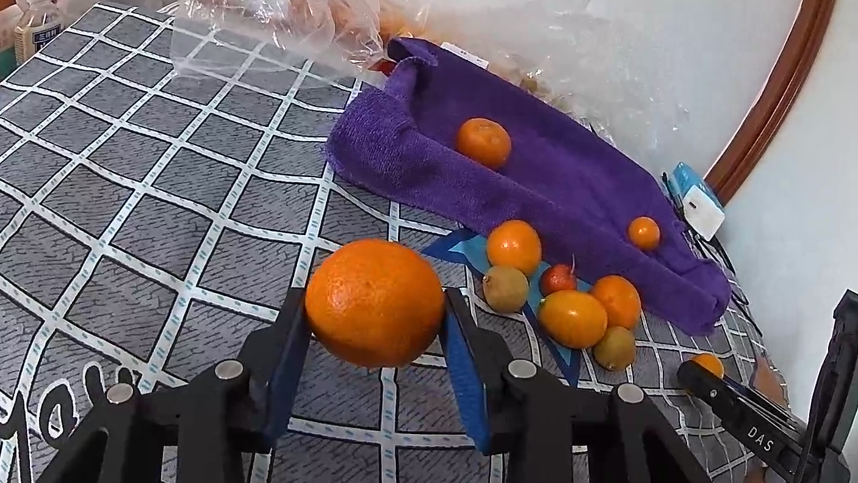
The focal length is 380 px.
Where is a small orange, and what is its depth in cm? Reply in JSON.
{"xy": [514, 245], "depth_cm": 19.1}
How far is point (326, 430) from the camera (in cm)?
11.0
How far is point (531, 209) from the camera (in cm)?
20.6
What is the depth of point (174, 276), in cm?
13.1
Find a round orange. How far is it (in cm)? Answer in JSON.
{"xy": [616, 292], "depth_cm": 18.8}
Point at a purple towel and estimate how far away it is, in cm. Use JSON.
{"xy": [578, 190], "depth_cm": 31.9}
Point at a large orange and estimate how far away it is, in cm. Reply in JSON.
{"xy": [374, 300], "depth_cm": 9.9}
